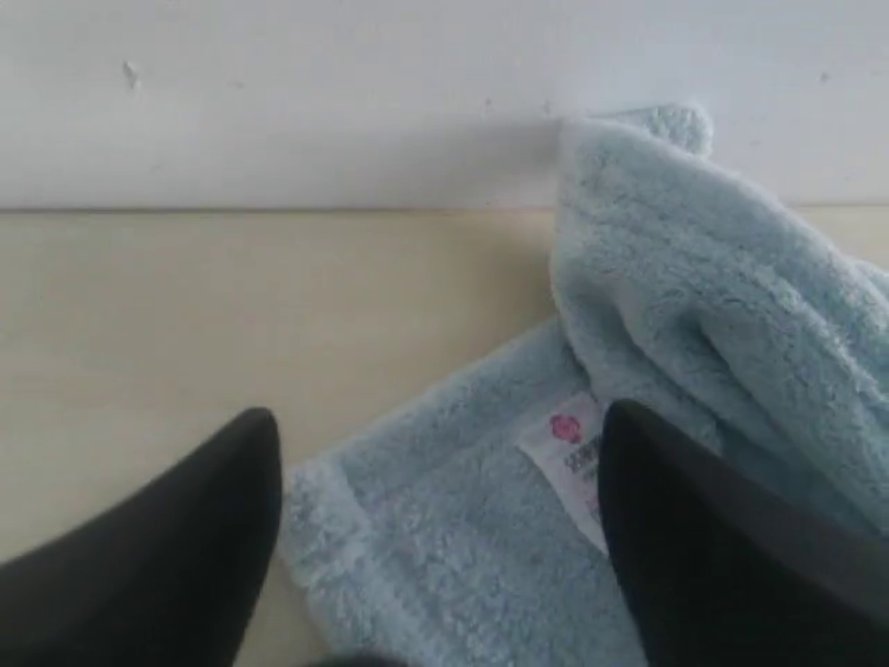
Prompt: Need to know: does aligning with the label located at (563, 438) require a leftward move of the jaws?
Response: No.

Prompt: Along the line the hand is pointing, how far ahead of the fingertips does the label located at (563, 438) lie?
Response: The label located at (563, 438) is 6 cm ahead.

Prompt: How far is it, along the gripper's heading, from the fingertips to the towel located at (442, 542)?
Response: Approx. 3 cm.

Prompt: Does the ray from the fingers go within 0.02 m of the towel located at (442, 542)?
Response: No.

